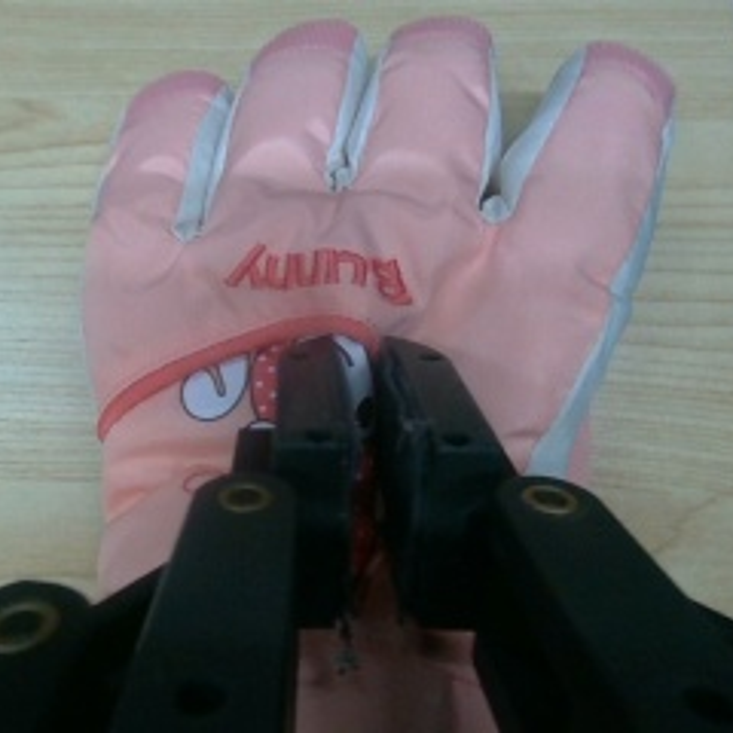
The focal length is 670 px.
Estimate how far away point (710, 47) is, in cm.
18.0
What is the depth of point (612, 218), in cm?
10.7
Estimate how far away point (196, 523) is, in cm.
6.6
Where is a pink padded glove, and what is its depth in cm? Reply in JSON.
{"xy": [322, 206], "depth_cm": 10.6}
